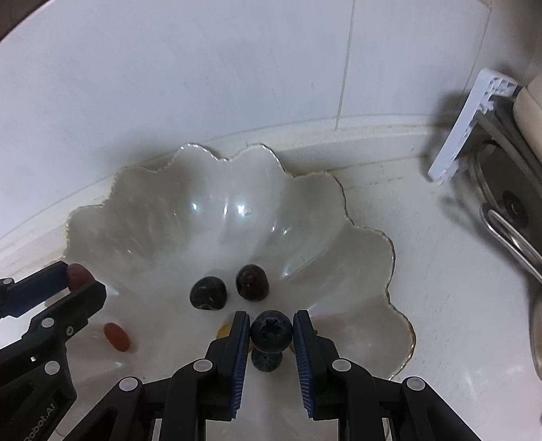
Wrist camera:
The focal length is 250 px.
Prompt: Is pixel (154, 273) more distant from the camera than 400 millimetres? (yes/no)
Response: No

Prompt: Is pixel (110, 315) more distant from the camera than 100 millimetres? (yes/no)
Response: Yes

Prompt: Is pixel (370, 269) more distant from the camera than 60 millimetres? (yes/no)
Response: Yes

